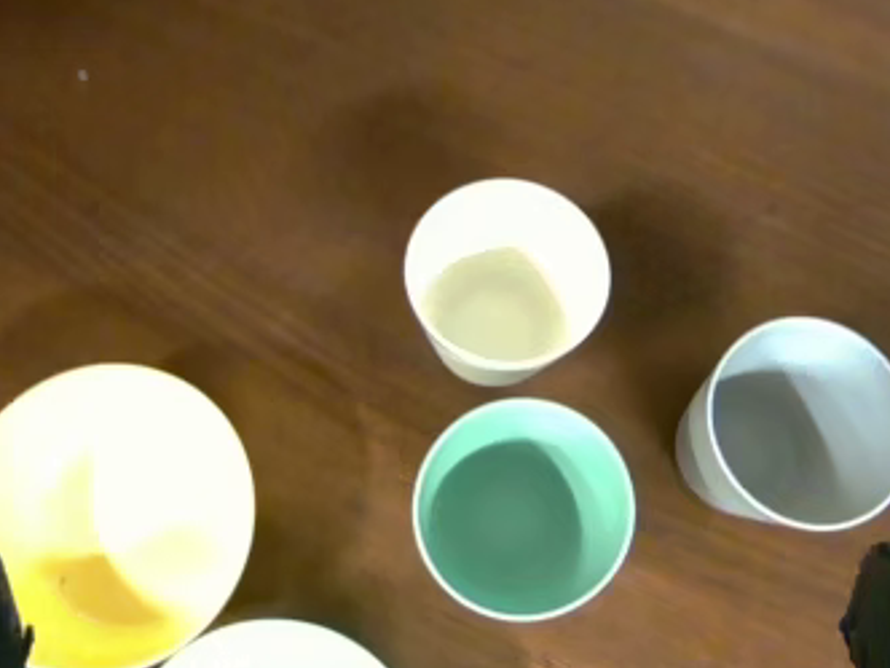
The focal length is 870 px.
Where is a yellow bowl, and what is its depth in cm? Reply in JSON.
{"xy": [105, 473], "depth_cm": 38.8}
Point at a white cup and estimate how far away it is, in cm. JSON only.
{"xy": [797, 443], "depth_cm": 38.9}
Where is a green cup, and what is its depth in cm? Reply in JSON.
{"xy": [524, 494], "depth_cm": 38.7}
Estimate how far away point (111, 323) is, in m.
0.414
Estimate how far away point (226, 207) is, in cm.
43.3
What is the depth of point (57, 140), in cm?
44.5
